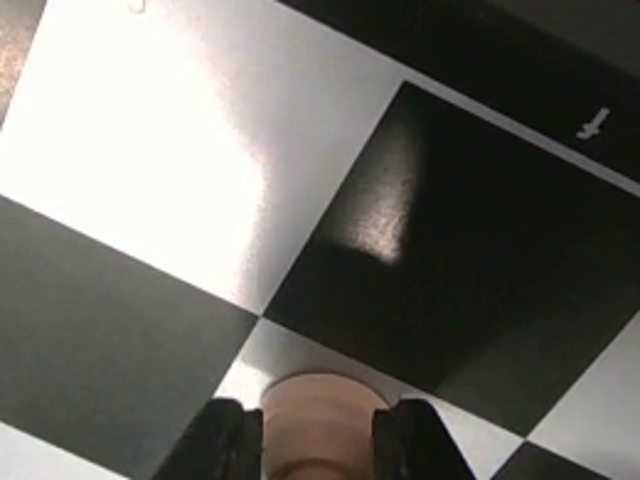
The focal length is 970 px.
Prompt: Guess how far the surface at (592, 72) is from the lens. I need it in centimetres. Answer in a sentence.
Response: Relative to the camera, the surface at (592, 72) sits at a depth of 8.2 cm.

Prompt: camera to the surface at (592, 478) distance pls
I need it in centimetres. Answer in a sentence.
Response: Relative to the camera, the surface at (592, 478) sits at a depth of 10.9 cm.

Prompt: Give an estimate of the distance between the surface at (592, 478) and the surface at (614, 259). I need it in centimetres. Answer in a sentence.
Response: The surface at (592, 478) and the surface at (614, 259) are 2.9 cm apart.

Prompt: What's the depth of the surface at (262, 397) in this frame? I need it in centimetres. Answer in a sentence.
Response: The range from the camera to the surface at (262, 397) is 10.8 cm.

